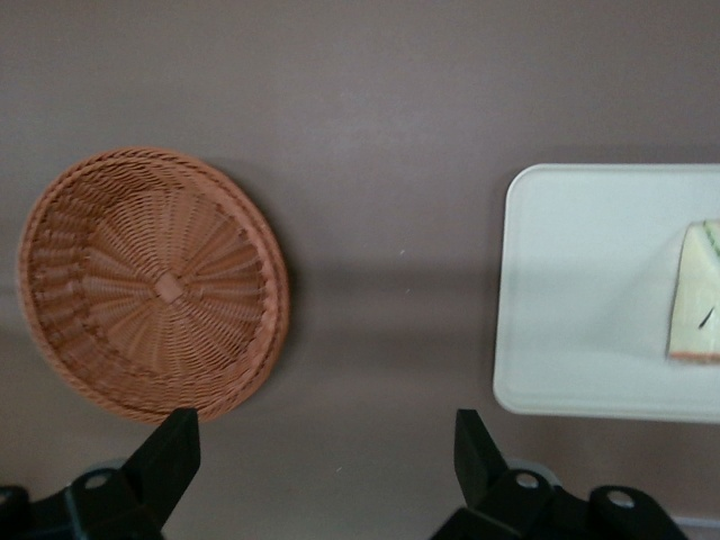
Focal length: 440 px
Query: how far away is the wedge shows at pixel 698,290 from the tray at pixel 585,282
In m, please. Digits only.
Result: 0.102
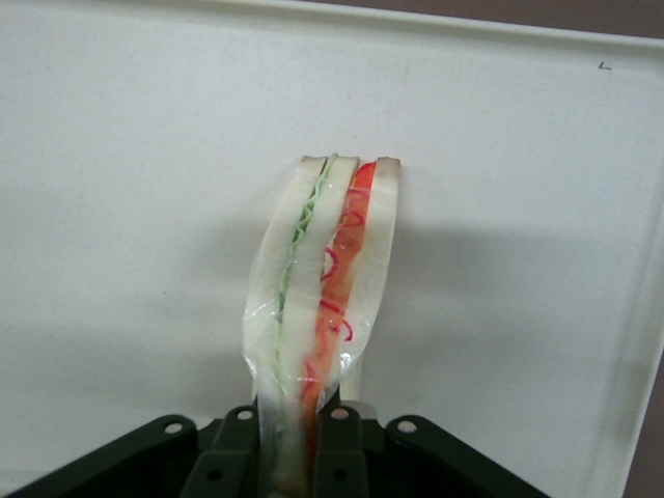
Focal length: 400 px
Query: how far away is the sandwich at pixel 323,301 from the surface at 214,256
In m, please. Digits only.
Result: 0.086
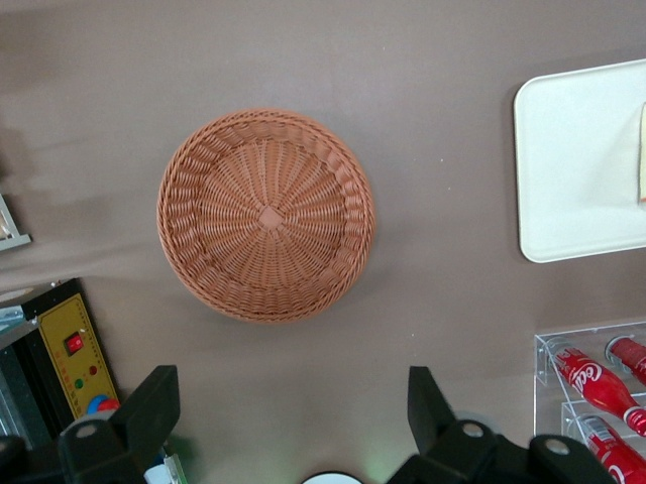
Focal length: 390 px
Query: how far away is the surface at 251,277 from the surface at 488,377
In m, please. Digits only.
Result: 0.422
